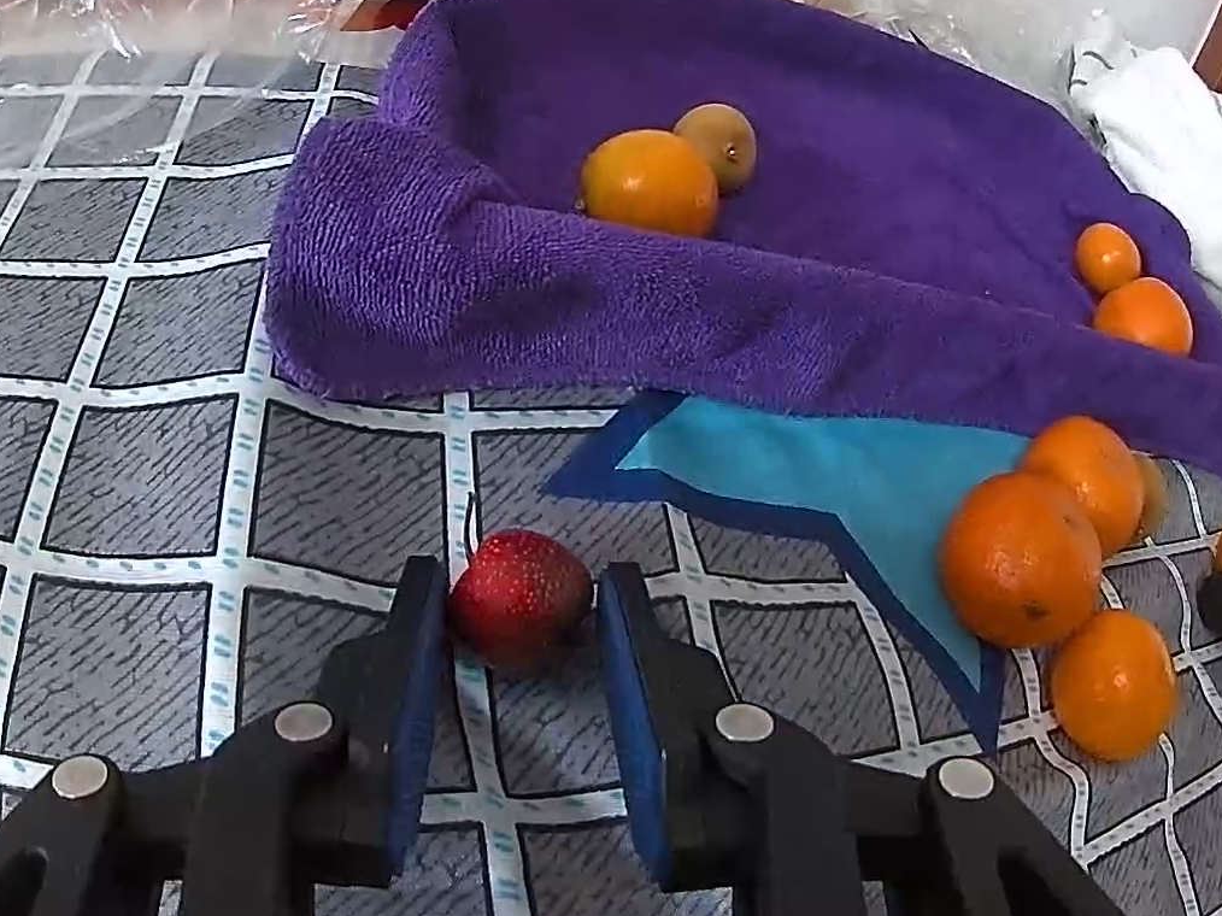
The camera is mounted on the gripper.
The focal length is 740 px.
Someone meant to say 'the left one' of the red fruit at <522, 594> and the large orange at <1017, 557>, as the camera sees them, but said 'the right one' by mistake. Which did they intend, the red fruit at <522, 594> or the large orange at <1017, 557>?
the red fruit
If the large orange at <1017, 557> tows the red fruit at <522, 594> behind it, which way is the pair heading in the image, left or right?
right
